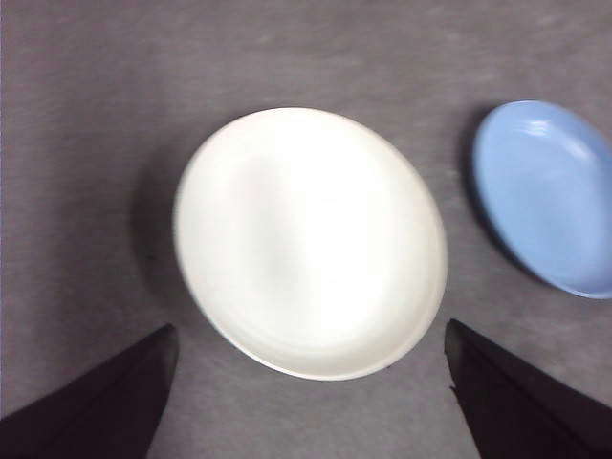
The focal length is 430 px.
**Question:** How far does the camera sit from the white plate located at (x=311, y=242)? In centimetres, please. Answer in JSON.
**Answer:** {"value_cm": 33.5}

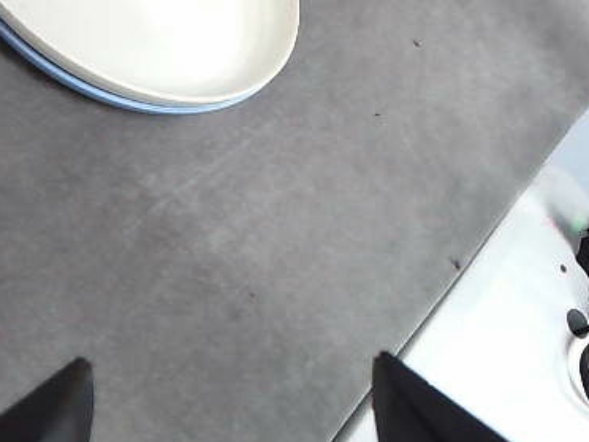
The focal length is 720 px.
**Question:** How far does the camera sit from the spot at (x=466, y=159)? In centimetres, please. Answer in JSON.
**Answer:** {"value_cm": 49.9}

